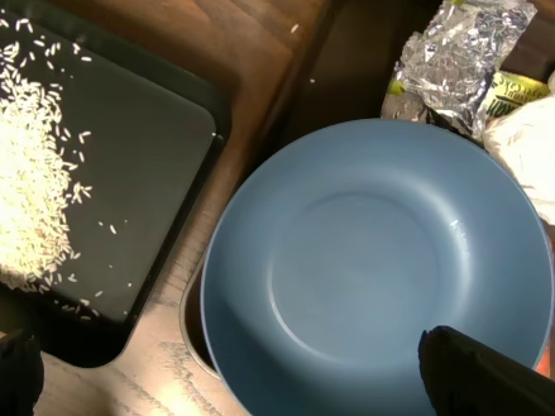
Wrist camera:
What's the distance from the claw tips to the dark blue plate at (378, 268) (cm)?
21.0 centimetres
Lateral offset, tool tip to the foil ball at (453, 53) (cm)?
13.0 centimetres right
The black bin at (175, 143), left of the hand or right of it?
Left
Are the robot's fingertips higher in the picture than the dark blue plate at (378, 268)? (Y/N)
N
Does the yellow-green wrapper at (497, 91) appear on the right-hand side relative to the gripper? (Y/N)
Y
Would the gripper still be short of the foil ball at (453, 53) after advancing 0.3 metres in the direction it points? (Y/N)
N
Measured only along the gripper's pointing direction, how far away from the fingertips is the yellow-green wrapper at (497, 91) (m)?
0.194 metres
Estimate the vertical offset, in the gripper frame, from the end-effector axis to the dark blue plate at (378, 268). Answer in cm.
8.8 centimetres down
